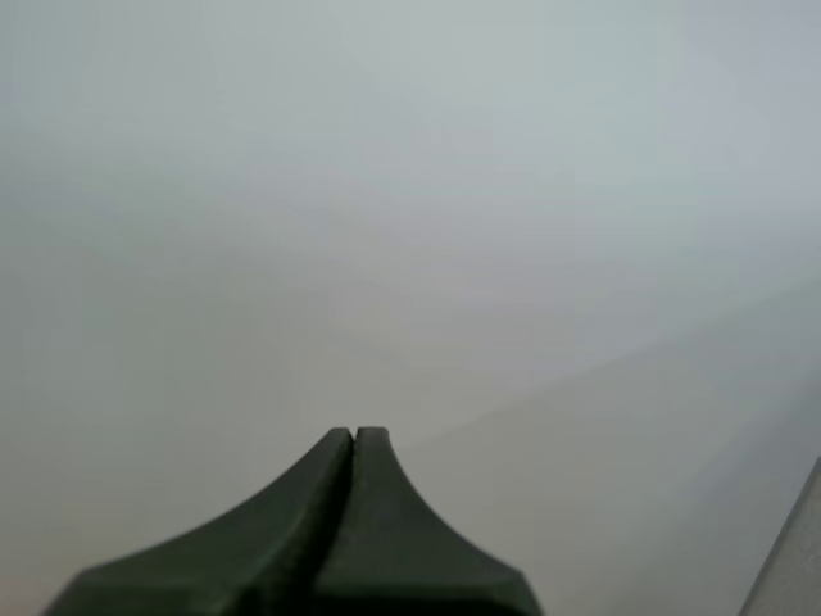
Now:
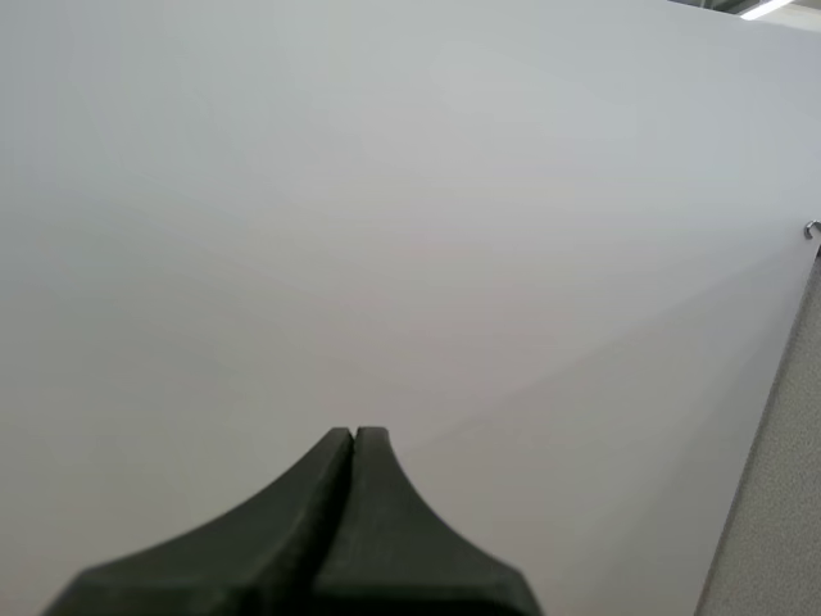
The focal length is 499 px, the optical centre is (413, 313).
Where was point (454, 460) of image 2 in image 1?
[495, 444]
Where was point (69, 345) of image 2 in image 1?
[123, 297]
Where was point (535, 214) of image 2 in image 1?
[606, 195]
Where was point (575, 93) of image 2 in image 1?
[663, 64]
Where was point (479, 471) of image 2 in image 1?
[519, 458]
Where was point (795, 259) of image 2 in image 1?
out of view
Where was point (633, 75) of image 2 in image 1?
[732, 45]
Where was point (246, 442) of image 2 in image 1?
[288, 407]
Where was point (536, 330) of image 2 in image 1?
[595, 318]
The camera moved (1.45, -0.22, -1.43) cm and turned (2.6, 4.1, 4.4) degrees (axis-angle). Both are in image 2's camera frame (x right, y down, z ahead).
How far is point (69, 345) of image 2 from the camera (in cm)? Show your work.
Match in image 1: (123, 297)
Lens distortion: small
Corrected for the turn = (123, 297) rotated by (-2.6, -4.1, -4.4) degrees = (73, 344)
Parallax in x = 73 - 69 = 4 px, too small to triangulate
Estimated depth ≈ 42.1 cm
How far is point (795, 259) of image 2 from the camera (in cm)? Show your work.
Match in image 1: out of view, so can't triangulate
Estimated depth ≈ 45.6 cm
